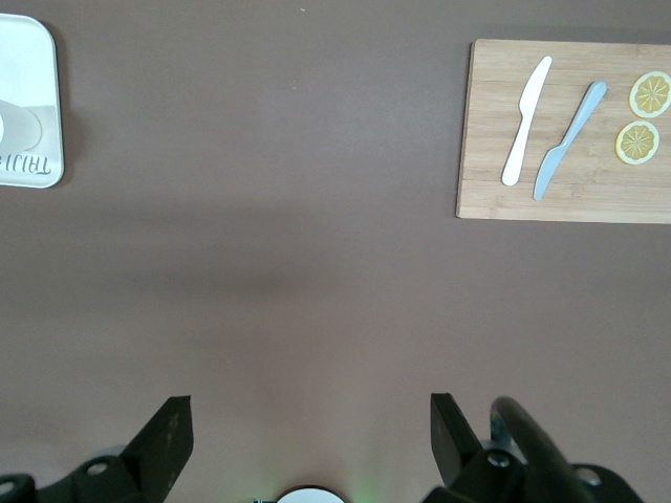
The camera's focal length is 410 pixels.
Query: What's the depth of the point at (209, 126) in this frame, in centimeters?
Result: That's 56.3 centimeters.
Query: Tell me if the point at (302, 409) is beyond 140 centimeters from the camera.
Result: no
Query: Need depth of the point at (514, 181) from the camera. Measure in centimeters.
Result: About 57.3 centimeters.
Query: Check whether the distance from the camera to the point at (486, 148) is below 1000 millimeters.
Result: yes
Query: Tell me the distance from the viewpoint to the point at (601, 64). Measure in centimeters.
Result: 54.1 centimeters or so.
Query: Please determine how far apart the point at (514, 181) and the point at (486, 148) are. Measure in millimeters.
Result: About 62 millimeters.
